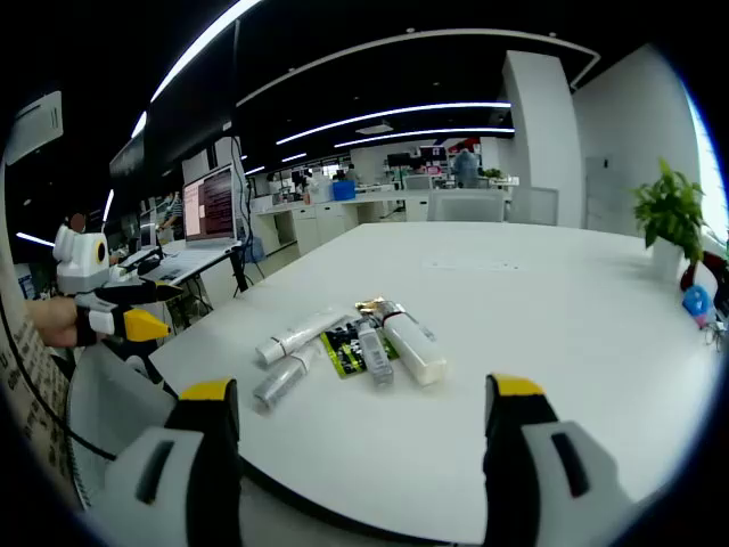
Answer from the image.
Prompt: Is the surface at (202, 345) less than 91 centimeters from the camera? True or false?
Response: true

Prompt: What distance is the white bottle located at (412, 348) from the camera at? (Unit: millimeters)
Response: Estimated at 290 millimeters.

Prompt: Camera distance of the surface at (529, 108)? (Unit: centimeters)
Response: Roughly 157.5 centimeters from the viewpoint.

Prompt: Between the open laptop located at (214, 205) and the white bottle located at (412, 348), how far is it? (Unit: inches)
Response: My estimate is 26.8 inches.

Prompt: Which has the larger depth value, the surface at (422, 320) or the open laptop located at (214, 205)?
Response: The open laptop located at (214, 205) is more distant.

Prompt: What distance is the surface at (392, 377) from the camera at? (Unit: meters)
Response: 0.274 meters from the camera.

